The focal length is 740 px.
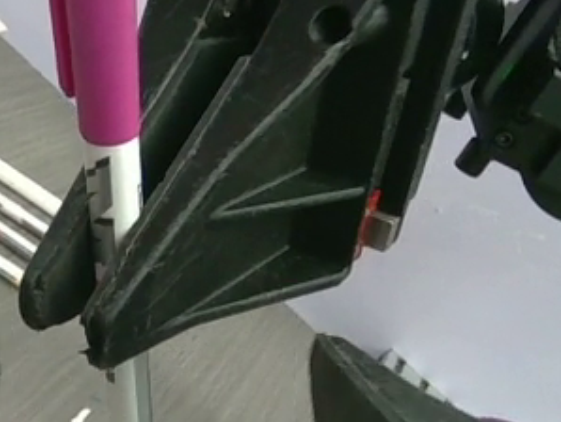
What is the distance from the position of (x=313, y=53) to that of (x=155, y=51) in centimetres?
3.5

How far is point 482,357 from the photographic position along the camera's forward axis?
2.306 ft

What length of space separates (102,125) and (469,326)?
0.62 metres

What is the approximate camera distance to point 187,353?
52.7 cm

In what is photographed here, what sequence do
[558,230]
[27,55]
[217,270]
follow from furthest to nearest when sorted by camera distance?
[27,55] → [558,230] → [217,270]

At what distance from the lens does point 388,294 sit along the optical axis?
712 mm

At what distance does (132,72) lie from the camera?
0.12 meters

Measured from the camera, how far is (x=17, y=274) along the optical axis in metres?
0.46

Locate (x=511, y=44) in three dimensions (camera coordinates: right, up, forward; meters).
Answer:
(0.072, 0.053, 0.254)

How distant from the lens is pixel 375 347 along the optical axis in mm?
731

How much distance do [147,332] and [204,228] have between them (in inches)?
0.94

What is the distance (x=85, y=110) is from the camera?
0.405 ft

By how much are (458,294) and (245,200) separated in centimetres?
56.1

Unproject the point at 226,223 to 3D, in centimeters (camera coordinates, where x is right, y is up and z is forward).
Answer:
(-1.2, -0.3, 15.8)

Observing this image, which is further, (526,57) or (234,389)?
(234,389)

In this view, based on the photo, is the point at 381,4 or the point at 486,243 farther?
the point at 486,243

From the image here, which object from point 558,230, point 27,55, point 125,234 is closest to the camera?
point 125,234

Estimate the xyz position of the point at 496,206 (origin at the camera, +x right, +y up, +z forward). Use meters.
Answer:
(0.179, 0.003, 0.661)

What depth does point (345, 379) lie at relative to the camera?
0.12 meters

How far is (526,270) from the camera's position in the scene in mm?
669

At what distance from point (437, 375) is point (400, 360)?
0.04 meters

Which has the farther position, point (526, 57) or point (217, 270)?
point (526, 57)

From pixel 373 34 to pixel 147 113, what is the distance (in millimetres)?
54
